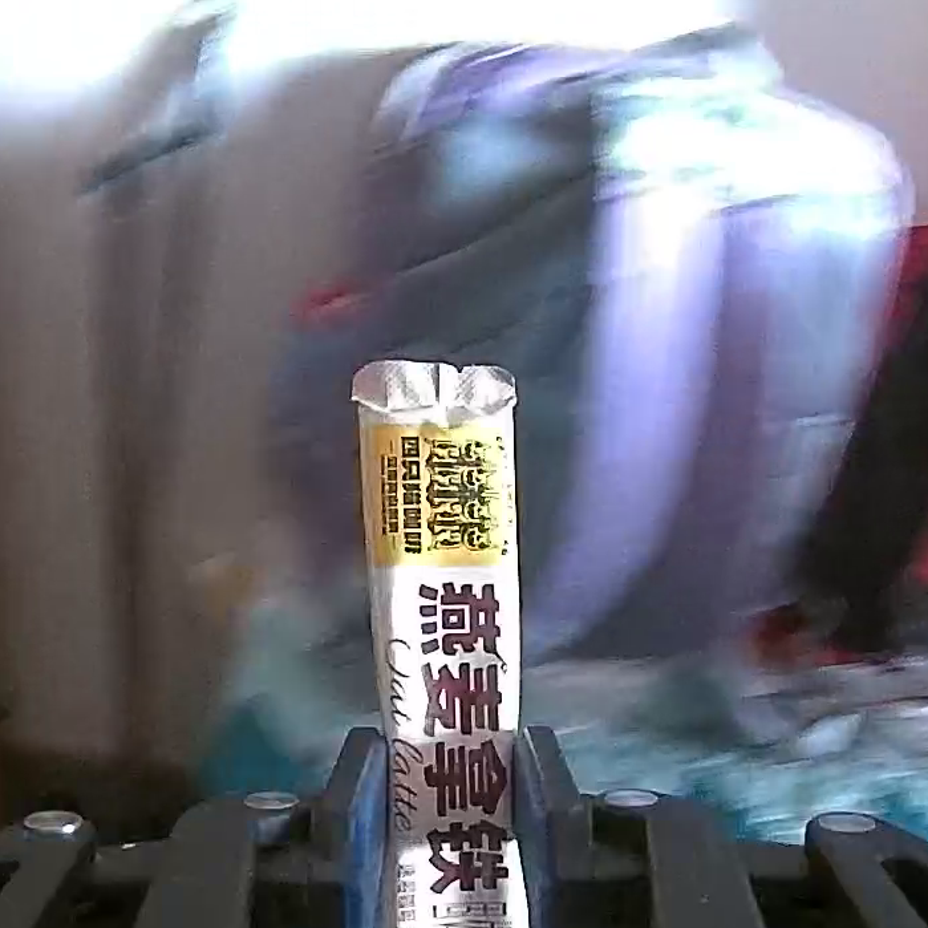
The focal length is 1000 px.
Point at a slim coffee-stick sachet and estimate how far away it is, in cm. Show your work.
Position in the image: (444, 588)
Edge pixels: (379, 699), (520, 694)
Apparent span = √((520 - 379)² + (699 - 694)²) = 141 px
True span ≈ 2.1 cm
Depth = focal length · true span / apparent span = 1000 · 2.1 / 141 = 14.9 cm
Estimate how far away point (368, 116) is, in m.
0.679
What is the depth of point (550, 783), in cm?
12.1
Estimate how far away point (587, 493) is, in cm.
51.6
